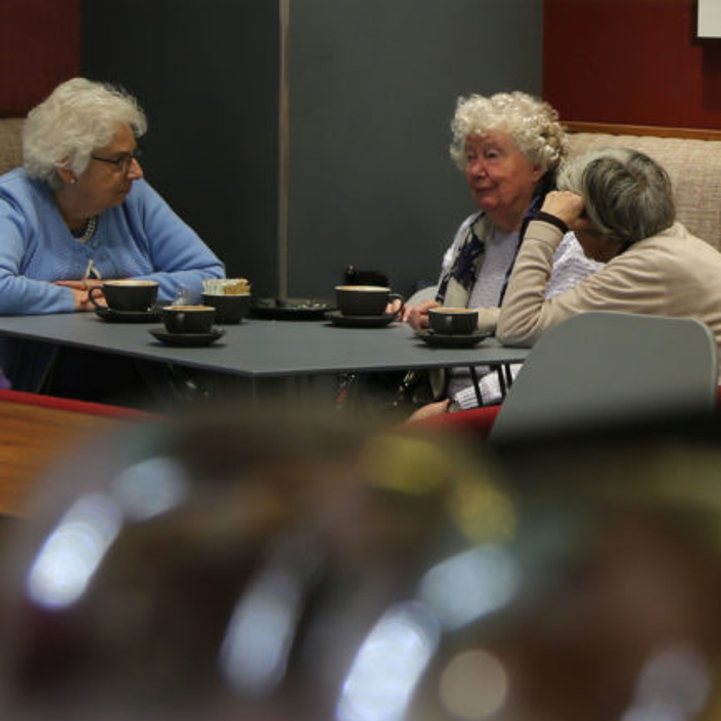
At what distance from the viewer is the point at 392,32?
13.2m

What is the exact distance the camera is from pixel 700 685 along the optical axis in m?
0.42

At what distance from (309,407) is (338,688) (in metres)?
0.23

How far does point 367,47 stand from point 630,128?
1.05 meters

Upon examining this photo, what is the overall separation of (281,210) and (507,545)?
1238 cm

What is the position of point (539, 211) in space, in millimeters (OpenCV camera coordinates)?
(443, -368, 9174)

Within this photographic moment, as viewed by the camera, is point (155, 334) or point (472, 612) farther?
point (155, 334)

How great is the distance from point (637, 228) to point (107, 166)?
2141 mm

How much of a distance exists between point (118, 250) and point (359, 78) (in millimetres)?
3068

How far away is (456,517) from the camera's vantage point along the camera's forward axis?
1.73 feet

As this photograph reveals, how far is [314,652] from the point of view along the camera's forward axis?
479 millimetres

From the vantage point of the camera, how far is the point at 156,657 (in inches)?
19.9

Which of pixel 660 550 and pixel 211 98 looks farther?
pixel 211 98

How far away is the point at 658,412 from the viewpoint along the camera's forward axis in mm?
869

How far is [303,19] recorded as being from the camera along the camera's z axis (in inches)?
504

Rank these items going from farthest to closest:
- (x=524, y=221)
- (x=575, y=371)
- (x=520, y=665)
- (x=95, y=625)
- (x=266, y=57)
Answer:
(x=266, y=57) > (x=524, y=221) > (x=575, y=371) > (x=95, y=625) > (x=520, y=665)

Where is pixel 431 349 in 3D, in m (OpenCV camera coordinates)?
(0.16, -0.02, 8.28)

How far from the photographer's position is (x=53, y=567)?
22.0 inches

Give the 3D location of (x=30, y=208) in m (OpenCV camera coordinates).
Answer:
(-0.86, -0.40, 9.67)

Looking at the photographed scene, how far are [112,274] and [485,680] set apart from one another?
381 inches

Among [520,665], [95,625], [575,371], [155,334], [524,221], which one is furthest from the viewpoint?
[524,221]

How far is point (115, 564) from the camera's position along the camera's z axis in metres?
0.55

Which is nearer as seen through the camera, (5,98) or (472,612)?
(472,612)
